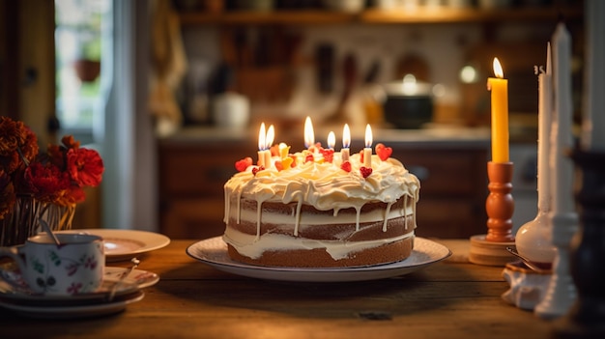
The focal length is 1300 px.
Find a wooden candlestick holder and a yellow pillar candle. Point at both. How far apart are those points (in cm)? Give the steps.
Wooden candlestick holder: at (496, 219), depth ≈ 152.0 cm
Yellow pillar candle: at (499, 114), depth ≈ 151.0 cm
Difference across the image ≈ 12.2 cm
Depth difference = 152.0 − 151.0 = 1.0 cm
Distance = √(difference across the image² + depth difference²) = √(12.2² + 1.0²) = 12.2 cm
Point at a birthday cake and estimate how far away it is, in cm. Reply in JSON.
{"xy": [320, 208], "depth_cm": 133.1}
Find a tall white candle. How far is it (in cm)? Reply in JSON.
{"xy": [562, 122], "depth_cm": 117.1}
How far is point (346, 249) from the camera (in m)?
1.349
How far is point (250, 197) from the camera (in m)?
1.368
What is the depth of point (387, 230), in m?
1.371
